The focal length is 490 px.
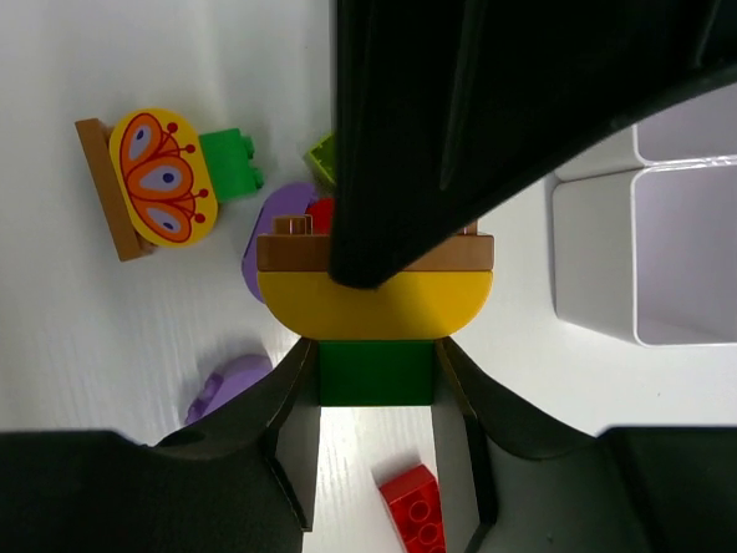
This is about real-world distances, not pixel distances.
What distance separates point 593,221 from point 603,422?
0.501 ft

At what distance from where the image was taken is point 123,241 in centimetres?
22.3

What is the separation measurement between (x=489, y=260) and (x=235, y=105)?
7.38 inches

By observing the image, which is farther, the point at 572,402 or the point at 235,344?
the point at 572,402

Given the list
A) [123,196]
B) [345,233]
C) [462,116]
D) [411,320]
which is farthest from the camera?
[123,196]

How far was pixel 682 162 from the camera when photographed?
0.24 m

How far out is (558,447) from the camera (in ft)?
0.22

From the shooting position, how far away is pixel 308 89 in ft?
0.88

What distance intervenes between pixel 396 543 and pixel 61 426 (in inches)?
7.91

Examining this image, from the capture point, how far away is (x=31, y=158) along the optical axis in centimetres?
23.7

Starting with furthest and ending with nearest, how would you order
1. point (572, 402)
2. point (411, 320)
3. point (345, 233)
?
point (572, 402) > point (411, 320) > point (345, 233)

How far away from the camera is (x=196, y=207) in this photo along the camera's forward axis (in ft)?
0.75

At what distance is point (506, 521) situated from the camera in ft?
0.20

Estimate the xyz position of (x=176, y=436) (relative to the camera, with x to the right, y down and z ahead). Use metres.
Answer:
(-0.030, 0.025, 0.076)

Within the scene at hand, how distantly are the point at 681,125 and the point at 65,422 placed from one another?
36.3 cm

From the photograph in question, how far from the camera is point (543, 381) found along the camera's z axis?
322mm

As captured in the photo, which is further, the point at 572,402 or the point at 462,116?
the point at 572,402

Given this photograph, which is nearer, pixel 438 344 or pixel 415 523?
pixel 438 344

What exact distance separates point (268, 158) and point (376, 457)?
0.18 meters

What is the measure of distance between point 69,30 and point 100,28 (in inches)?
0.53

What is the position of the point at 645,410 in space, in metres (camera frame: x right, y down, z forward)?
(0.201, 0.097, 0.346)

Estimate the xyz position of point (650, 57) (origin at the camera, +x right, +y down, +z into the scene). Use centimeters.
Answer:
(4.1, -3.2, 7.0)

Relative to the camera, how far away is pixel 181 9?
0.815 feet
